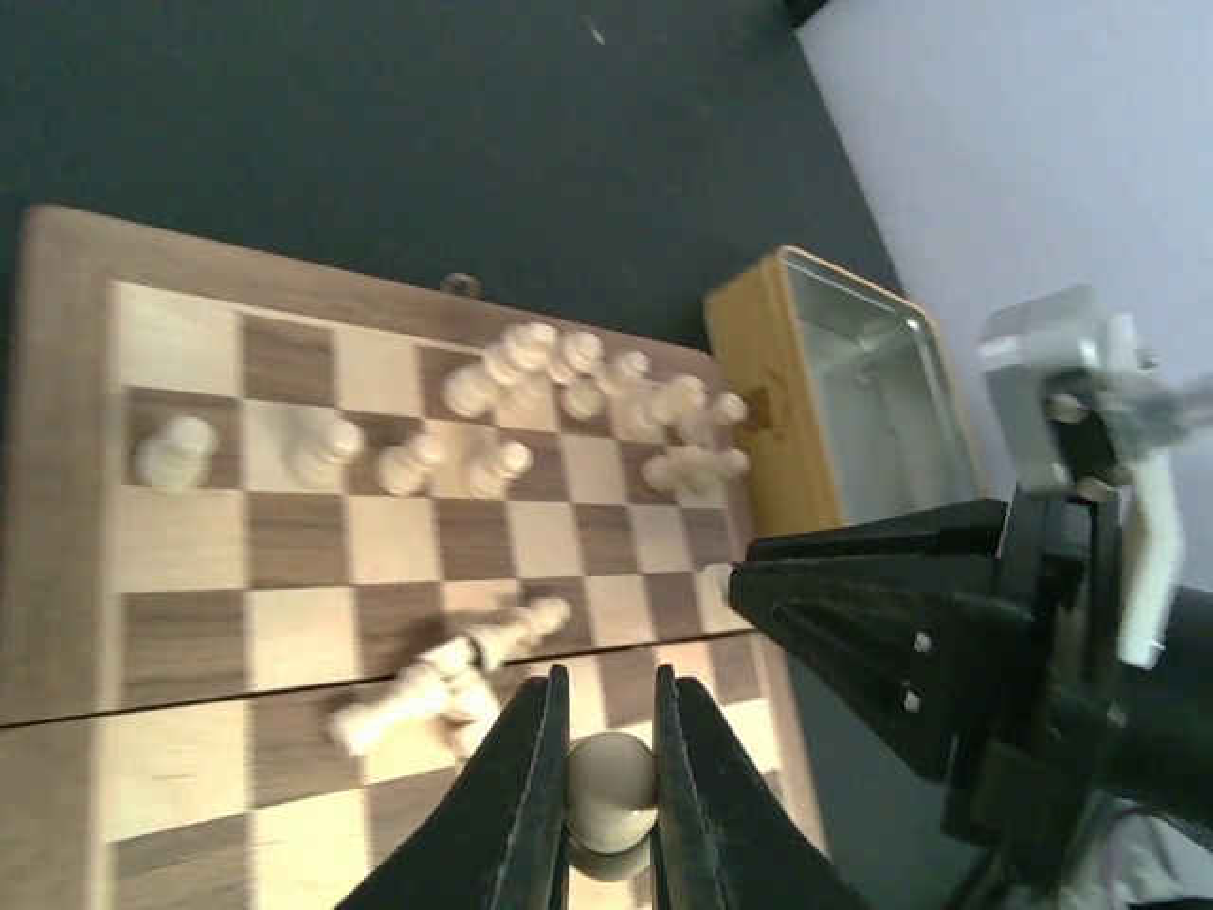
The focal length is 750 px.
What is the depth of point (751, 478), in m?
0.405
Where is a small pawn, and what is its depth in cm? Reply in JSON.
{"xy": [175, 459], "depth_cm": 19.4}
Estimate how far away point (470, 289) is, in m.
0.311
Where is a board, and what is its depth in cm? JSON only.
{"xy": [192, 639], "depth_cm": 19.6}
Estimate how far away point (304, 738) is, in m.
0.206
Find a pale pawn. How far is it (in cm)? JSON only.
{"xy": [579, 351], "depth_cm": 26.2}
